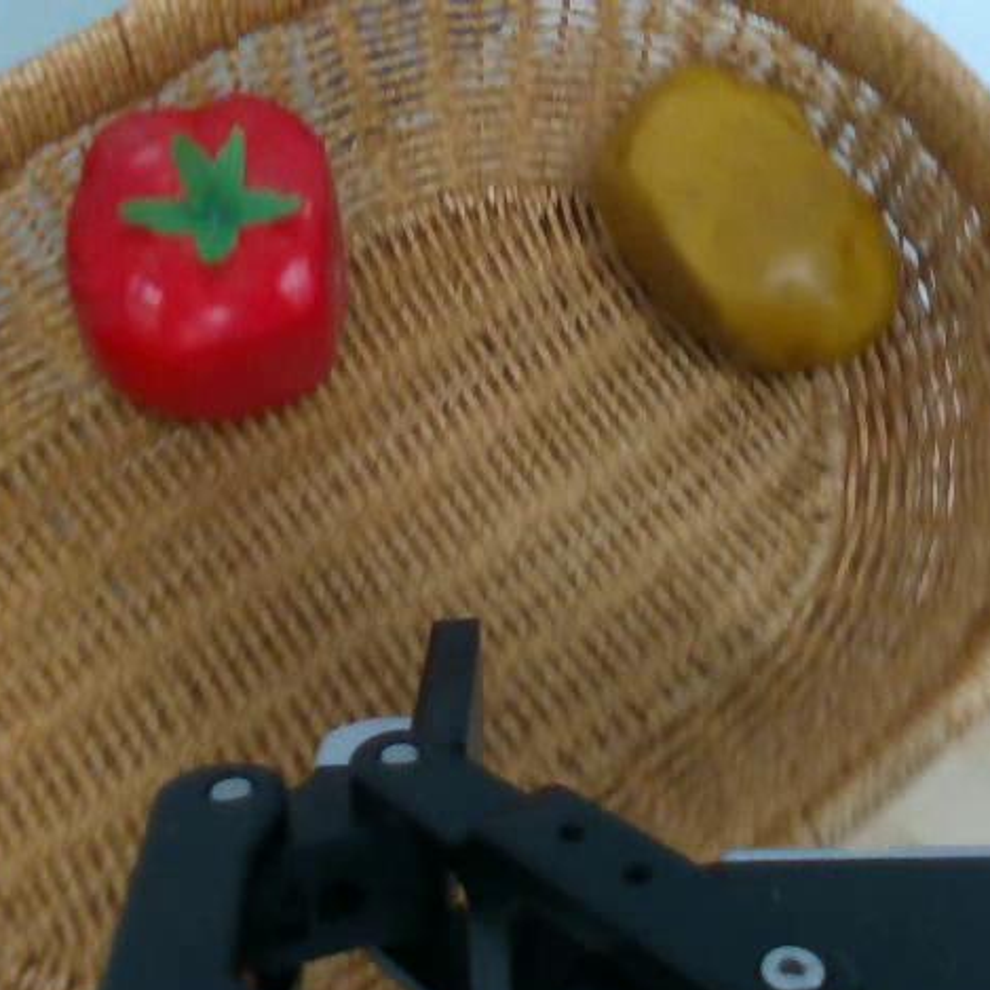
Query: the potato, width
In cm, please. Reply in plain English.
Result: Side to side, the width of the potato is about 6.3 cm.
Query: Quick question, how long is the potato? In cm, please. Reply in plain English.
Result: Tip to tip, the potato measures about 8.9 cm.
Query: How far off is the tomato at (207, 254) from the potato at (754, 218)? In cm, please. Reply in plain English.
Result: The real-world distance between the potato and the tomato is approximately 13.6 cm.
